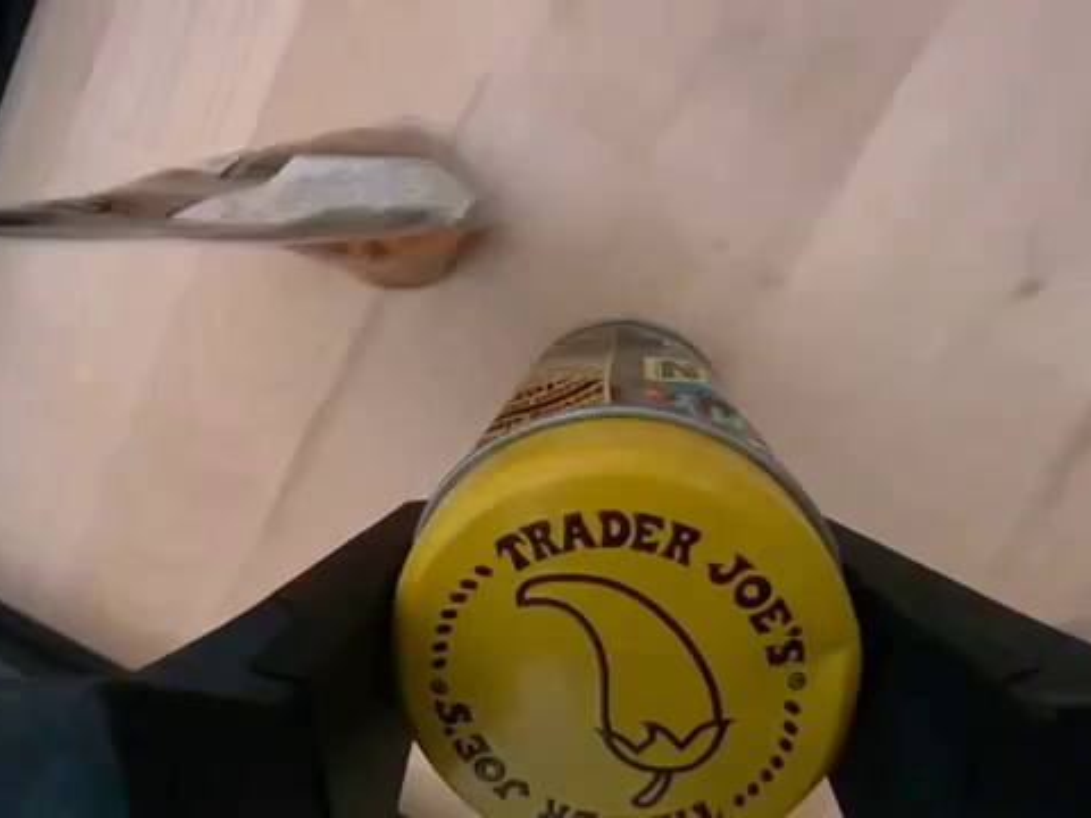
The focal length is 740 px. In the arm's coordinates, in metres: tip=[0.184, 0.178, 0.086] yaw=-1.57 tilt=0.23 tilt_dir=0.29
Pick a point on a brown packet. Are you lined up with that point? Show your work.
Brown packet: at (360, 196)
Going straight down, the gripper lands at: (604, 544)
Error right in the picture ~ -0.042 m
Error up in the picture ~ 0.055 m
Picture right, in the arm's axes = (cos(yaw), sin(yaw)) = (cos(-1.57), sin(-1.57)) = (0.001, -1.000)
Picture up, in the arm's axes = (-sin(yaw), cos(yaw)) = (1.000, 0.001)
Move = error right * picture right + error up * picture up = -0.042 * (0.001, -1.000) + 0.055 * (1.000, 0.001) = (0.055, 0.042) m
Target = tip + move = (0.184, 0.178) + (0.055, 0.042) = (0.239, 0.220) m
Distance to move = sqrt(0.055**2 + 0.042**2) = 0.069 m
Lined up (within 0.02 m)? 0.069 >= 0.02, so no
